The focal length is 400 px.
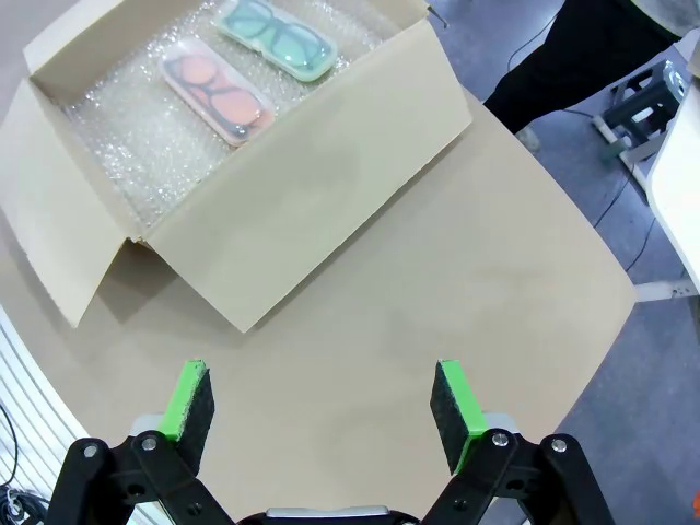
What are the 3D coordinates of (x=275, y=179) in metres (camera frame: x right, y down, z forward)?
(-0.063, -0.076, 0.321)

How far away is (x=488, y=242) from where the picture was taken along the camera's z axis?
16.69 inches

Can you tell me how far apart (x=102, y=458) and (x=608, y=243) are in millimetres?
1844

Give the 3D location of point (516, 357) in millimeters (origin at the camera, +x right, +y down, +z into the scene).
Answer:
(187, 98, 411)

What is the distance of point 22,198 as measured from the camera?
0.291 m

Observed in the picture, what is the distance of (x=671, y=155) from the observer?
513 mm

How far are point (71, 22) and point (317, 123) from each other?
33.8 cm

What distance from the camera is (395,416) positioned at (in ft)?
1.265

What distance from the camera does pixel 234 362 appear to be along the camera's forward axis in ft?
1.222

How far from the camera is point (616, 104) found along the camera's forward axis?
148.0cm

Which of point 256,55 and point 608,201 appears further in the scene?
point 608,201

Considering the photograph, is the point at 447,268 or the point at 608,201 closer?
the point at 447,268

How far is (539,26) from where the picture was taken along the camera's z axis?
1.600m

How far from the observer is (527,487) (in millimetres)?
87

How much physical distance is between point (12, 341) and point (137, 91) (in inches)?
13.07

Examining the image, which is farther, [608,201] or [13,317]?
[608,201]

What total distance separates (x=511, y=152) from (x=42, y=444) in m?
0.666

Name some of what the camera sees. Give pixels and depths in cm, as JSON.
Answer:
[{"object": "teal case", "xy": [275, 37], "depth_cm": 39.1}]
